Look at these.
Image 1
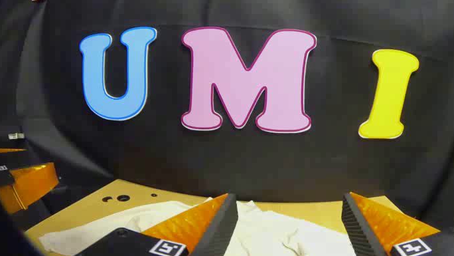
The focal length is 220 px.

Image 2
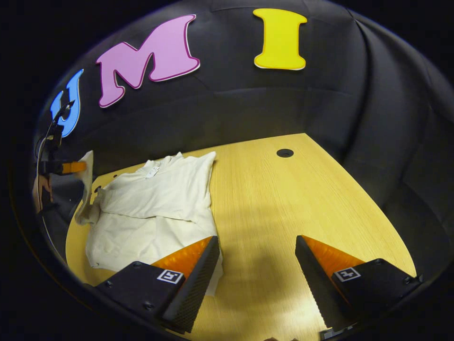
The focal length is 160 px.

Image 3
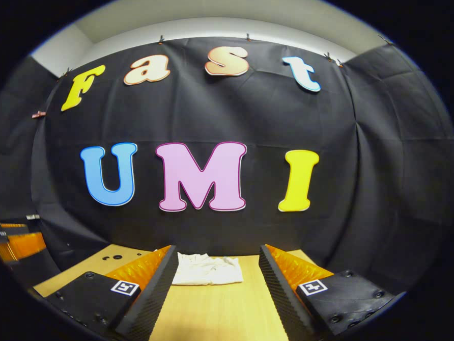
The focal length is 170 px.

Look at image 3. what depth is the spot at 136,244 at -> 696 mm
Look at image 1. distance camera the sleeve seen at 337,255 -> 387 mm
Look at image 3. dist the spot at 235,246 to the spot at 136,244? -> 536 mm
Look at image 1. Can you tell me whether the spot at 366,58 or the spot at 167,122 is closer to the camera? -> the spot at 366,58
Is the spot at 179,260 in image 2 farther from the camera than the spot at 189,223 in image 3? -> nope
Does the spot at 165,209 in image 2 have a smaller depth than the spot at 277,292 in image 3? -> nope
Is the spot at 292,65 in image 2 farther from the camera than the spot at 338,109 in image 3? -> nope
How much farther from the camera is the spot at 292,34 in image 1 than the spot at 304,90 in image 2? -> 85 mm
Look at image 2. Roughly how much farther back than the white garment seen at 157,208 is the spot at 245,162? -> 114 mm
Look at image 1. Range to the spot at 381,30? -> 428 mm
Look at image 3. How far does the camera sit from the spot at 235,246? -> 721 mm
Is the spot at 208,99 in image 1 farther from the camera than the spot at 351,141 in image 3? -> nope
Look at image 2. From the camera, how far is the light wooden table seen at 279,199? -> 300 mm
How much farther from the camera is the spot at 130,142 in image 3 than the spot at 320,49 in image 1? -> 117 mm
